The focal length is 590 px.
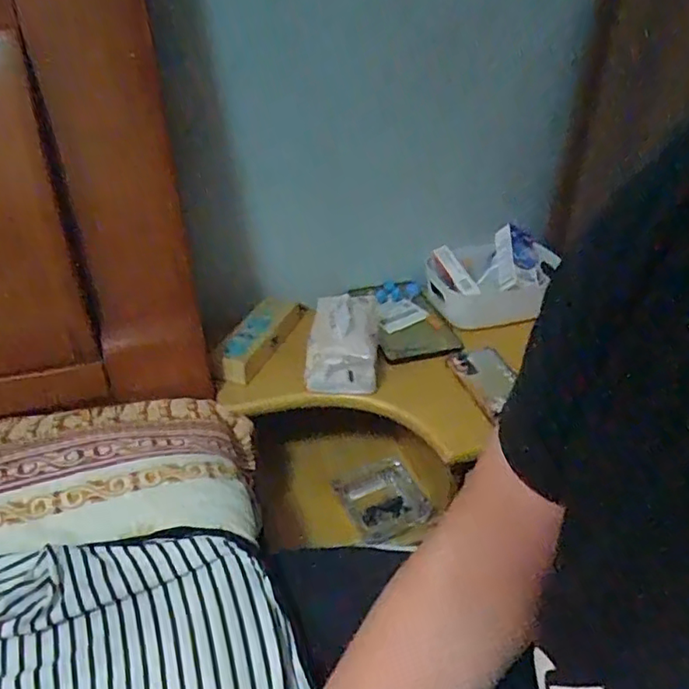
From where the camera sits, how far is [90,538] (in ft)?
1.780

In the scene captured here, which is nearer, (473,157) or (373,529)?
(373,529)

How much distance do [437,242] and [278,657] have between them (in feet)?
2.412

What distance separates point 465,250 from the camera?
0.984m

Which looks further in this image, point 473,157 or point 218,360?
point 473,157

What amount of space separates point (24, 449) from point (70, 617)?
0.703 feet

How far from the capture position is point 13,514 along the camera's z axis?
55.7 centimetres

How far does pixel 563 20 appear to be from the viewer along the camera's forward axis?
92.7cm

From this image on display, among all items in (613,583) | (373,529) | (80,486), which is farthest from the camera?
(373,529)

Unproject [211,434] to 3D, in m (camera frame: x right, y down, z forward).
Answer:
(-0.154, 0.104, 0.683)

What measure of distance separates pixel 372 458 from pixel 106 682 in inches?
19.06

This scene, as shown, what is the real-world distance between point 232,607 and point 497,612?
9.77 inches

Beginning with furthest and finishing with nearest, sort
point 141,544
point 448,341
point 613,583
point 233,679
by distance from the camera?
1. point 448,341
2. point 141,544
3. point 233,679
4. point 613,583

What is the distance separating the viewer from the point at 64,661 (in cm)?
45.3

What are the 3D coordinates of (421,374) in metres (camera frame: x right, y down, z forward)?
(0.106, 0.041, 0.810)

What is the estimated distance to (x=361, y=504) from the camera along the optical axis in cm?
83.4

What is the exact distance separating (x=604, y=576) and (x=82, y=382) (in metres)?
0.627

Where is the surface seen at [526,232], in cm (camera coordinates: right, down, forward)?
(27.8, -17.0, 89.8)

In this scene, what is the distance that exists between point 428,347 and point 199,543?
17.96 inches

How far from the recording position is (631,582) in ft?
0.839

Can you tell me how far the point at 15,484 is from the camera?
578 mm

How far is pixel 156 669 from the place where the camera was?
1.506 feet

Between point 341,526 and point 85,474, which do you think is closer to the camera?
point 85,474
